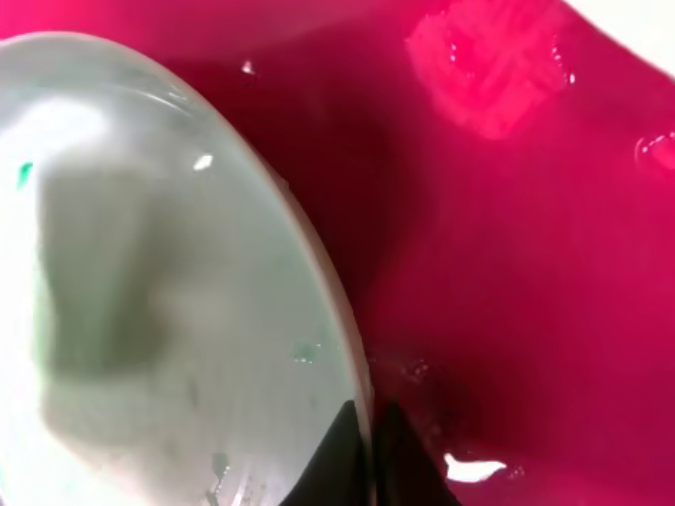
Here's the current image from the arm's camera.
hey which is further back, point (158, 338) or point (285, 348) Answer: point (158, 338)
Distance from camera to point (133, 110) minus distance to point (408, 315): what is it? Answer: 2.5 cm
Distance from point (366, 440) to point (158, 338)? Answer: 7.2 cm
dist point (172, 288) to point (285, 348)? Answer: 3.7 cm
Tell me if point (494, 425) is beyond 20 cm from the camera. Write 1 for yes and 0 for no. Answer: 0
